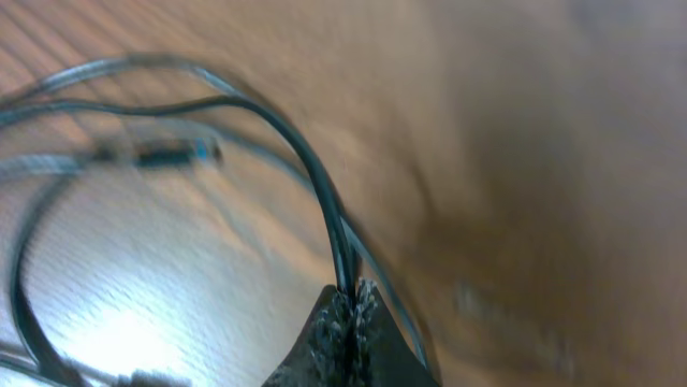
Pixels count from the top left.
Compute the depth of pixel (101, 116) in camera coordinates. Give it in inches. 7.7
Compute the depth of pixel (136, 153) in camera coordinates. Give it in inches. 7.7
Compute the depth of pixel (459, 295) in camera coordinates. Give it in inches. 7.8
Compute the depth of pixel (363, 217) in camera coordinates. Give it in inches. 7.9
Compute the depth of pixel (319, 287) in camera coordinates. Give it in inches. 7.5
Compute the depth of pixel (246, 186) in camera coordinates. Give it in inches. 7.8
